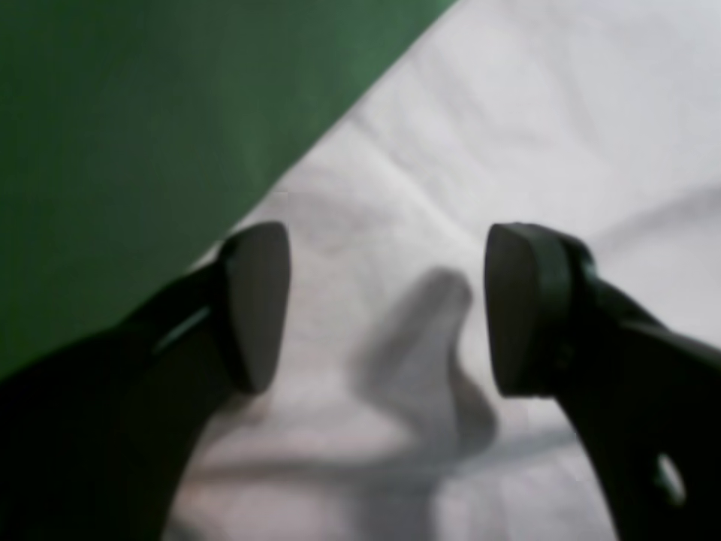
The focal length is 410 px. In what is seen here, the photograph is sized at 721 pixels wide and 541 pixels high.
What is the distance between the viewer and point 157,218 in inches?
4.77

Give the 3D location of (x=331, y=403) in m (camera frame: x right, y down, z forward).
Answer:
(-0.008, 0.039, 0.120)

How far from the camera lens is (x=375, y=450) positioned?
0.120 meters

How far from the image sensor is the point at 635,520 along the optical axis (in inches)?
2.52

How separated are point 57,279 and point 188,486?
0.064m

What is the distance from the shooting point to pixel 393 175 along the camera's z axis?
0.138 meters

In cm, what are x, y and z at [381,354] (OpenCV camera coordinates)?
(0.7, 2.6, 12.6)

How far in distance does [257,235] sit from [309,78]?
0.074 metres

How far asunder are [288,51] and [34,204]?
87 mm

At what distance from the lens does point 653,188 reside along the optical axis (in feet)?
0.529

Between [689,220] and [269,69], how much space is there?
0.581ft

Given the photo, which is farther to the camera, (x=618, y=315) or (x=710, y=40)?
(x=710, y=40)

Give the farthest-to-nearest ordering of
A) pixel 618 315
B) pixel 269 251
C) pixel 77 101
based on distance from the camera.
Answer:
pixel 77 101, pixel 269 251, pixel 618 315

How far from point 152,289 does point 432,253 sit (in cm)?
8.4

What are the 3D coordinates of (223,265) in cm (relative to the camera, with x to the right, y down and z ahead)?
(-2.6, -0.1, 8.0)

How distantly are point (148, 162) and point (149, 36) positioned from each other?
0.134ft

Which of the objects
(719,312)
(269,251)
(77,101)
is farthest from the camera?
(719,312)

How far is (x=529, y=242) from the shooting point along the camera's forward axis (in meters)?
0.080

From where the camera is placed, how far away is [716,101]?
0.178 metres

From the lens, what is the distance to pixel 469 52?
0.506 ft

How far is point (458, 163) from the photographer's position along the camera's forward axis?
0.472 ft

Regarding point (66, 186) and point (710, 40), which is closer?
point (66, 186)

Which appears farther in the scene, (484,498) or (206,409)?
(484,498)
